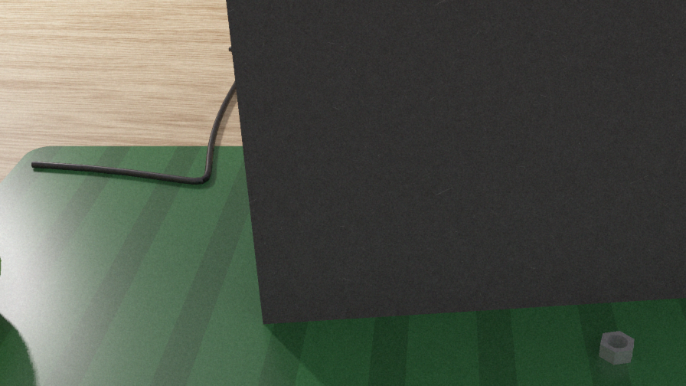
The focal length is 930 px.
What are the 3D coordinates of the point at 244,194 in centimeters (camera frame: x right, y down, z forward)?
(-6.9, 0.1, 65.4)

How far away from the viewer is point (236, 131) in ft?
2.450

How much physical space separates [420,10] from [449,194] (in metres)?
0.102

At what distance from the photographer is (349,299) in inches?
20.33

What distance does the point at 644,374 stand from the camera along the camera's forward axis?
0.470 meters

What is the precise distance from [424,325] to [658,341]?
124 mm

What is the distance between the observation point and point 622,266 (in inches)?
20.16

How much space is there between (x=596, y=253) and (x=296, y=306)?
16.8cm

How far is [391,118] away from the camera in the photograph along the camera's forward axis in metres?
0.463

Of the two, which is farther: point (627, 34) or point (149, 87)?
point (149, 87)

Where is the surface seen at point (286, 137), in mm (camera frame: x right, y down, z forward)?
(-28, -28, 466)

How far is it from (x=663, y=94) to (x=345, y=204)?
0.555 ft

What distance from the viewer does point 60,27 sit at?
0.995 metres

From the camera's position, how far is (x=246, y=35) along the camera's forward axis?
0.439 metres

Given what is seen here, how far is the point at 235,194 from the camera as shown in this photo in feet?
2.147

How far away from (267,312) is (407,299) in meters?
0.079

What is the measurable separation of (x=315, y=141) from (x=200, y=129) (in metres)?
0.304

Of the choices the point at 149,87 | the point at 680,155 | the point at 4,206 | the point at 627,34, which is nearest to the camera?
the point at 627,34

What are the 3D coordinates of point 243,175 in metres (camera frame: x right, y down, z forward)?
(-0.073, -0.013, 0.679)

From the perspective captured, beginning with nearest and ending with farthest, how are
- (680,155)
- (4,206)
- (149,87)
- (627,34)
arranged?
(627,34), (680,155), (4,206), (149,87)

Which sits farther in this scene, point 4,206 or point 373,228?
point 4,206

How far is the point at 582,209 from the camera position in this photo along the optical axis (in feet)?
1.618
